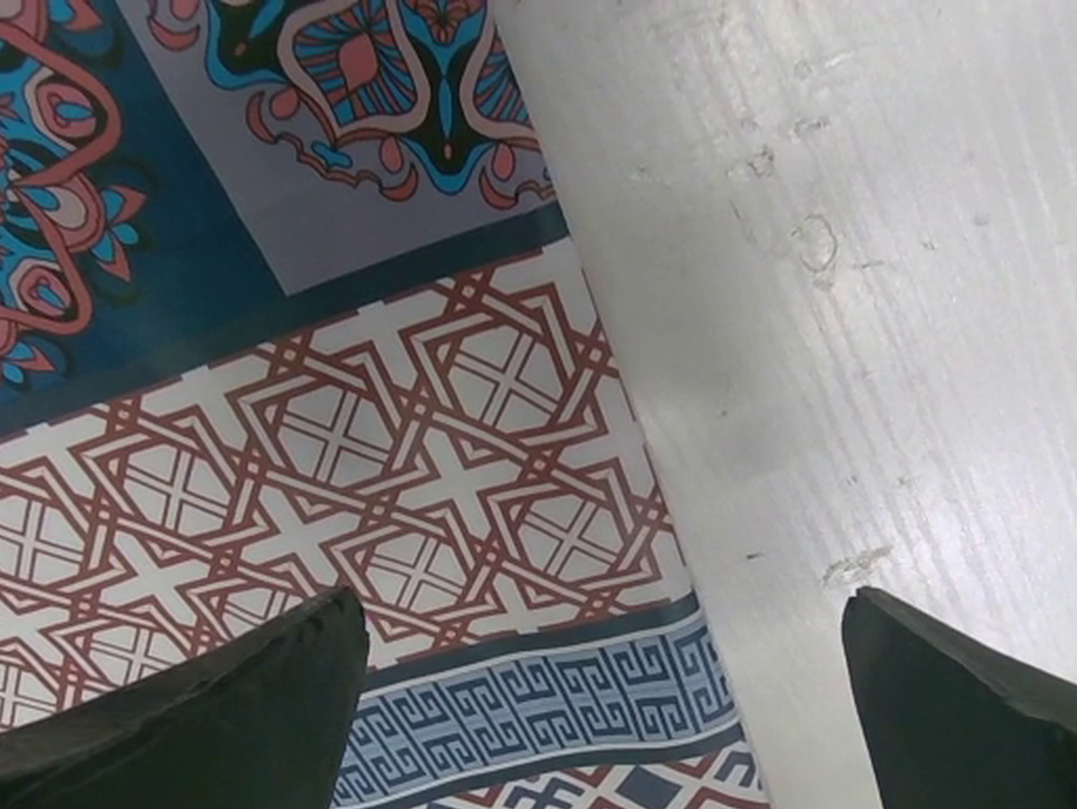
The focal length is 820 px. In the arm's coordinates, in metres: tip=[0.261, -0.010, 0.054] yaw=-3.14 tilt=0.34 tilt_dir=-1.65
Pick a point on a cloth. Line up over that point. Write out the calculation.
Cloth: at (271, 351)
Where the gripper would land: (602, 510)
Gap right in the image: about -0.064 m
Gap up in the image: about 0.037 m
Image right, in the arm's axes = (cos(yaw), sin(yaw)) = (cos(-3.14), sin(-3.14)) = (-1.000, -0.002)
Image up, in the arm's axes = (-sin(yaw), cos(yaw)) = (0.002, -1.000)
Move = gap right * image right + gap up * image up = -0.064 * (-1.000, -0.002) + 0.037 * (0.002, -1.000) = (0.064, -0.037) m
New position = tip + move = (0.261, -0.010) + (0.064, -0.037) = (0.325, -0.047) m
Length of the move = sqrt(0.064^2 + (-0.037)^2) = 0.074 m
Lined up before moving (within 0.02 m)? 0.074 >= 0.02, so no
